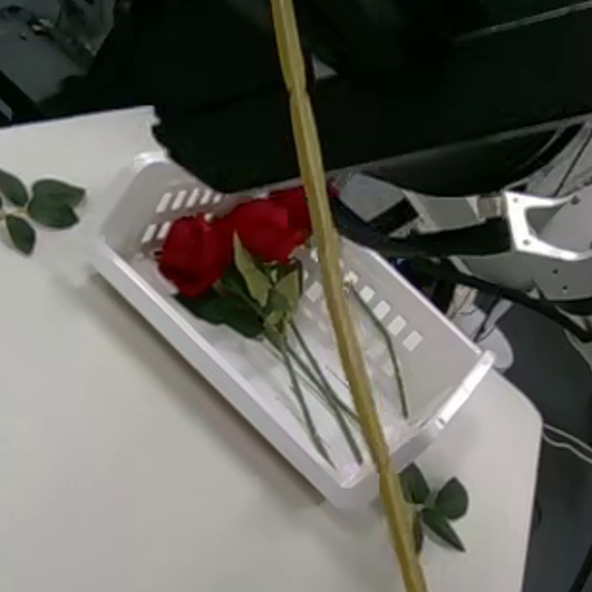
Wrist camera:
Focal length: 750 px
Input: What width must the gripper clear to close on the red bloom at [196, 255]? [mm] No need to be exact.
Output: 72 millimeters.
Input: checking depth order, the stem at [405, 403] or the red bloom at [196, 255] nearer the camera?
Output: The red bloom.
